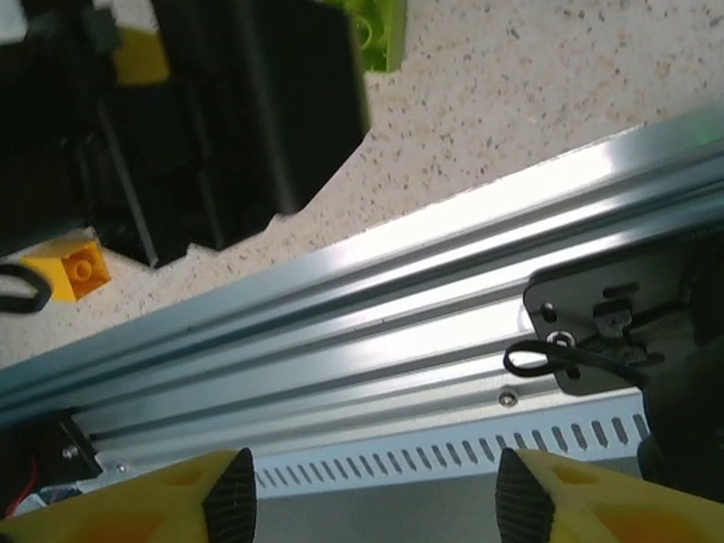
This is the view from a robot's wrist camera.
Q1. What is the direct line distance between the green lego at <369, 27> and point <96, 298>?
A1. 286 mm

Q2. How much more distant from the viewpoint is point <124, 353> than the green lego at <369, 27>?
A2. 190 mm

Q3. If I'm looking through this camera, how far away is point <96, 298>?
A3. 399 mm

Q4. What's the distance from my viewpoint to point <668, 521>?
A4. 67 mm

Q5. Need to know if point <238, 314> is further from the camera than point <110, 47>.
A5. yes

